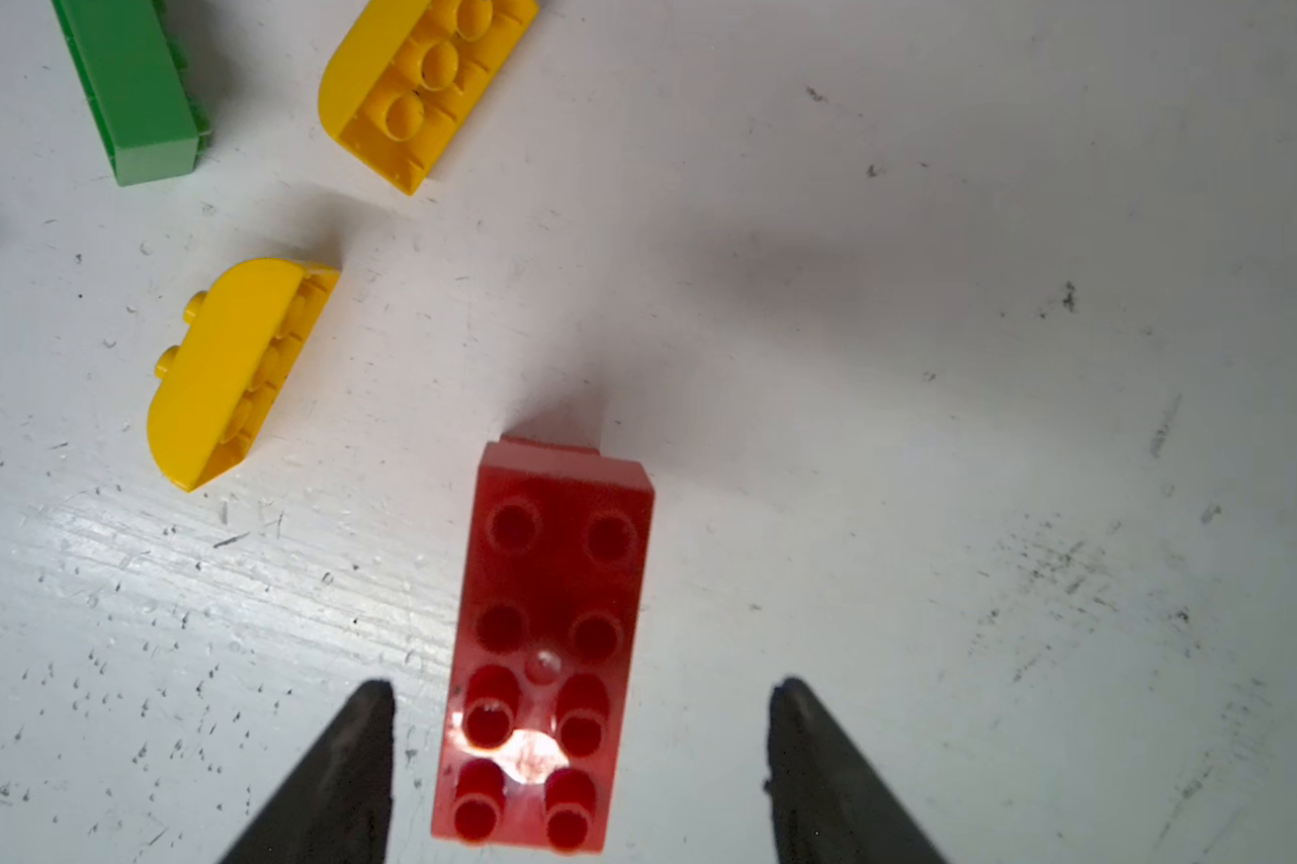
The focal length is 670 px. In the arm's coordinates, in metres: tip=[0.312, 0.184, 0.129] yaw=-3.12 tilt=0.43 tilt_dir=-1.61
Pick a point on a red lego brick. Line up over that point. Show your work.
Red lego brick: pixel (564, 505)
Going straight down, the gripper lands at: (583, 640)
Gap right in the picture ~ -0.004 m
Gap up in the picture ~ 0.022 m
Picture right, in the arm's axes = (cos(yaw), sin(yaw)) = (cos(-3.12), sin(-3.12)) = (-1.000, -0.022)
Picture up, in the arm's axes = (-sin(yaw), cos(yaw)) = (0.022, -1.000)
Move = gap right * picture right + gap up * picture up = -0.004 * (-1.000, -0.022) + 0.022 * (0.022, -1.000) = (0.004, -0.022) m
Goal = tip + move = (0.312, 0.184) + (0.004, -0.022) = (0.316, 0.162) m
Length of the move = sqrt(0.004**2 + (-0.022)**2) = 0.022 m
Already lined up (within 0.02 m)? 0.022 >= 0.02, so no
